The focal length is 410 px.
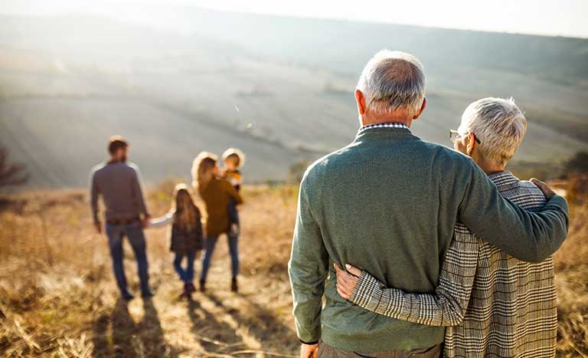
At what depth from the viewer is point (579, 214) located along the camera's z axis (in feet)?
17.1

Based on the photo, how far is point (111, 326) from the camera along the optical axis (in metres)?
3.81

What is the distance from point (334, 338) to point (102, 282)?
15.4 feet

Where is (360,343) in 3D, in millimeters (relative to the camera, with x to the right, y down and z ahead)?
(237, 583, 1443)

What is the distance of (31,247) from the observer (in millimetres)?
6191

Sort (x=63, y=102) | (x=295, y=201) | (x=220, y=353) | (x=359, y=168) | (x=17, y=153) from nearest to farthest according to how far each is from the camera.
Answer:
(x=359, y=168) → (x=220, y=353) → (x=295, y=201) → (x=17, y=153) → (x=63, y=102)

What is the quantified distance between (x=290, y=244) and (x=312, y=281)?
12.9 ft

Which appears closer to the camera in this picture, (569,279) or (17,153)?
(569,279)

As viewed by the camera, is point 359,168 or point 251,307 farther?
point 251,307

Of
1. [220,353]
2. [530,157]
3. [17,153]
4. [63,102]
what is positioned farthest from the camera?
[63,102]

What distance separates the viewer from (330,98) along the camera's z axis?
84.6 ft

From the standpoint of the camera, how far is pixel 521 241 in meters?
1.33

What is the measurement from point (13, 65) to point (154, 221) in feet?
107

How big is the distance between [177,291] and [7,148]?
2606 centimetres

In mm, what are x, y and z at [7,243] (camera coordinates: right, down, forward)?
(-4394, 986, 6250)

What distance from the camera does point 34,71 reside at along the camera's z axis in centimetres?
3025

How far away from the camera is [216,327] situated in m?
3.85

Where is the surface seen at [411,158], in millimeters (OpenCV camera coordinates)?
(373, -66, 1295)

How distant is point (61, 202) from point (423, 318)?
628 inches

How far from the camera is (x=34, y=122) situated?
27.8 m

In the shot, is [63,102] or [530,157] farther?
[63,102]

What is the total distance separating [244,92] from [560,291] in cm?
2893

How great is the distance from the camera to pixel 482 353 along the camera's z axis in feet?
4.94
